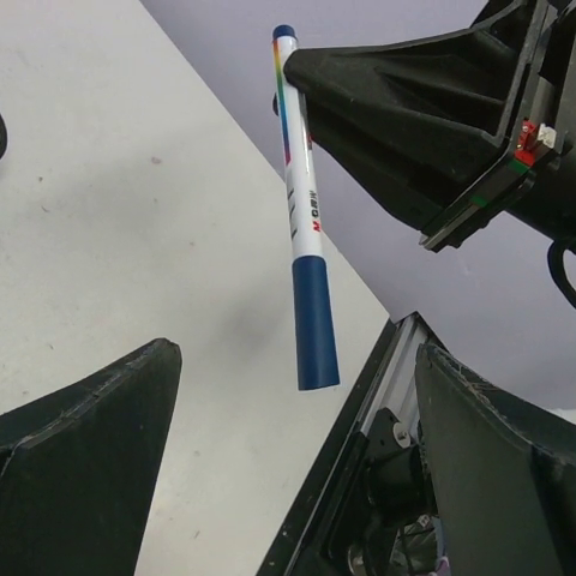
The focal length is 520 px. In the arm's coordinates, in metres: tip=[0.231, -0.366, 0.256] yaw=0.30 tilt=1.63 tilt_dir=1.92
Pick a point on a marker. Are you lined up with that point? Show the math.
Marker: at (312, 306)
Going straight down, the gripper lands at: (293, 353)
Error right in the picture ≈ -0.002 m
Error up in the picture ≈ 0.011 m
Picture right, in the arm's axes = (cos(yaw), sin(yaw)) = (cos(0.30), sin(0.30)) = (0.955, 0.296)
Picture up, in the arm's axes = (-sin(yaw), cos(yaw)) = (-0.296, 0.955)
Move = error right × picture right + error up × picture up = -0.002 × (0.955, 0.296) + 0.011 × (-0.296, 0.955) = (-0.005, 0.010) m
Target = tip + move = (0.231, -0.366) + (-0.005, 0.010) = (0.226, -0.356) m
Distance to move = √((-0.005)² + 0.010²) = 0.011 m
Lined up (within 0.02 m)? 0.011 < 0.02, so yes
